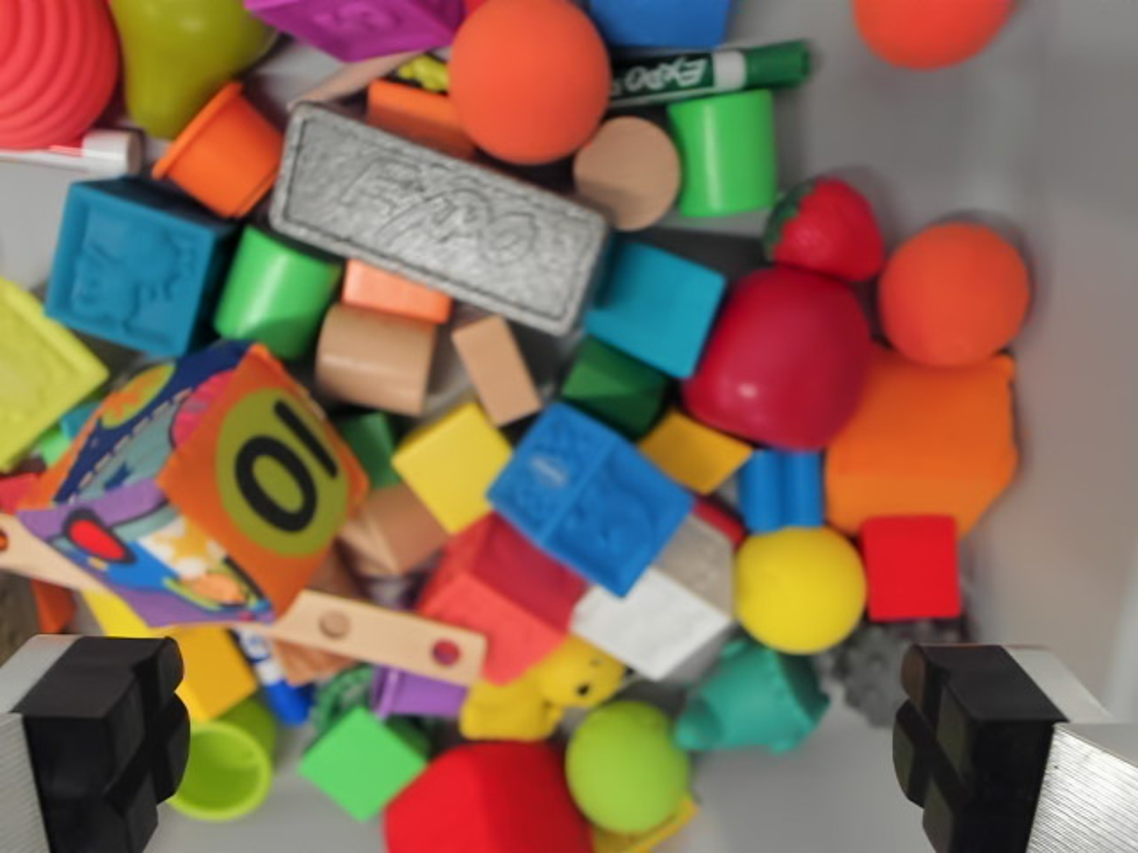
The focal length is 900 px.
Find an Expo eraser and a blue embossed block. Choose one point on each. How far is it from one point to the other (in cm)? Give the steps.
Expo eraser: pixel (438, 217), depth ~ 34.5 cm
Blue embossed block: pixel (589, 496), depth ~ 35.4 cm
Offset in the image plane ~ 12.2 cm
Depth offset = 35.4 - 34.5 = 0.9 cm
Total distance = sqrt(offset in the image plane**2 + depth offset**2) = sqrt(12.2**2 + 0.9**2) = 12.2 cm
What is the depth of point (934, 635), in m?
0.423
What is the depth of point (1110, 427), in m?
0.342
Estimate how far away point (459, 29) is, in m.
0.341
